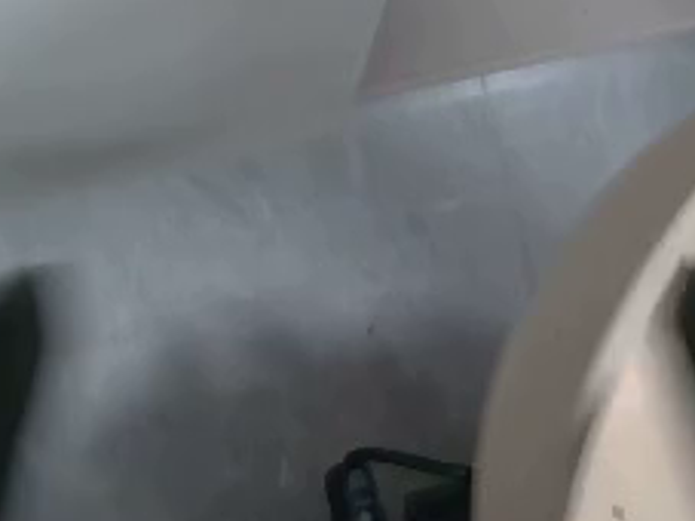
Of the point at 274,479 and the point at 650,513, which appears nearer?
the point at 650,513

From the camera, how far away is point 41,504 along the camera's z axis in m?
0.66

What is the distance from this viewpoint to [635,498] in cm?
18.3

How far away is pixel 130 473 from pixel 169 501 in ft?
0.11

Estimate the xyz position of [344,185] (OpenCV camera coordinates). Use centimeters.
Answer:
(-0.3, -5.2, 71.0)

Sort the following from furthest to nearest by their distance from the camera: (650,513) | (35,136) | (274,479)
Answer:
(274,479), (35,136), (650,513)

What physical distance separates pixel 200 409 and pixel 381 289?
151mm

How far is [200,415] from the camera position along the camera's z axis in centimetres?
67.9

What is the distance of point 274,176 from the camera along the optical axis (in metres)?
0.71

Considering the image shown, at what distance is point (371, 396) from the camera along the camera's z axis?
69.4 centimetres

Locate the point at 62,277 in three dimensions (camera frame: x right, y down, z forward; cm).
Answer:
(-19.8, 1.2, 68.6)

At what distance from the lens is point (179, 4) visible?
364mm

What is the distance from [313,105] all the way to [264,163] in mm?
175

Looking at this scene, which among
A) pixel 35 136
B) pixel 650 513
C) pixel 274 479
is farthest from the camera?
pixel 274 479

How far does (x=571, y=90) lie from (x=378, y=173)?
0.15 m

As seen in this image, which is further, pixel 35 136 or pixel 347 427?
pixel 347 427

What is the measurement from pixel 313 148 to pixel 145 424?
226 mm

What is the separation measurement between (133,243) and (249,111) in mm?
203

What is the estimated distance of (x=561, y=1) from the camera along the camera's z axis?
1.986 feet

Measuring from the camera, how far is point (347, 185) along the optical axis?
711mm

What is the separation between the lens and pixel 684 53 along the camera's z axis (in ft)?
2.45

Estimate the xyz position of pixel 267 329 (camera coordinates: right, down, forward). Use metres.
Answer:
(-0.056, 0.048, 0.692)
